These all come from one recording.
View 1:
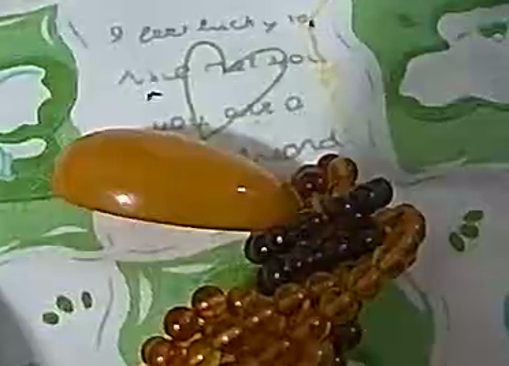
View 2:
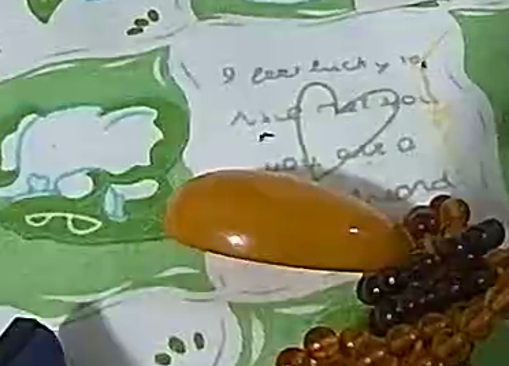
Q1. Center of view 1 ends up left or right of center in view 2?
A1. right

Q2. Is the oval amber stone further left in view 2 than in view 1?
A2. no

